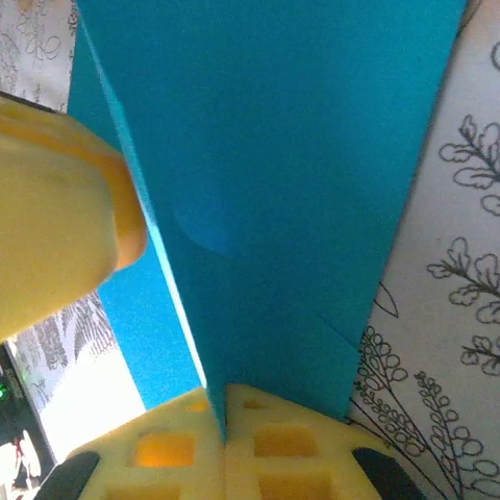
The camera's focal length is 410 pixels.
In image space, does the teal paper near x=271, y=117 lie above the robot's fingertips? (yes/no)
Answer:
yes
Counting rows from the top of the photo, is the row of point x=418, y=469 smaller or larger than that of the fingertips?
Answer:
larger
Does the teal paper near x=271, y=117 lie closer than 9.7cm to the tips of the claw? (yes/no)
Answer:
yes
